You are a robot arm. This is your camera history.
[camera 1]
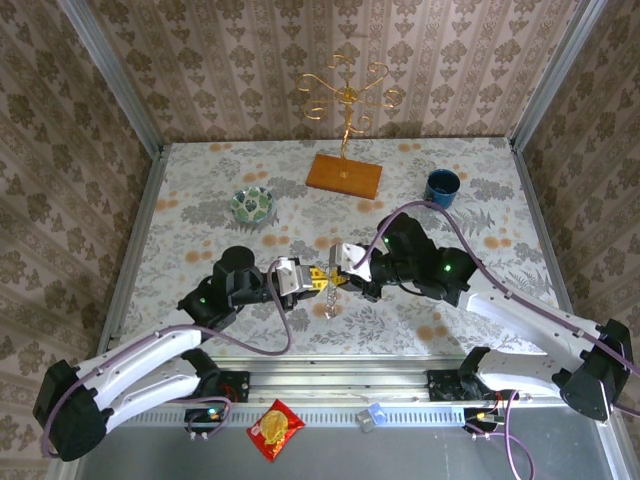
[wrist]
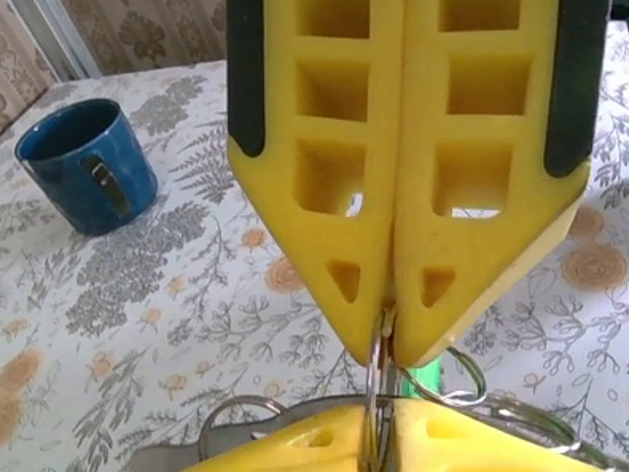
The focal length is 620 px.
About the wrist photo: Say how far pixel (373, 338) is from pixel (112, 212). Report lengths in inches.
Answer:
Best guess: 18.7 in.
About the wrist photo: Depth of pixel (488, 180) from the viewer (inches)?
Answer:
3.6 in or so.
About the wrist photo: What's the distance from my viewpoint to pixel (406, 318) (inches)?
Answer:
It's 3.5 in away.
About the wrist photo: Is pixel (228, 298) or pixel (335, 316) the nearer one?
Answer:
Pixel (335, 316) is the nearer one.
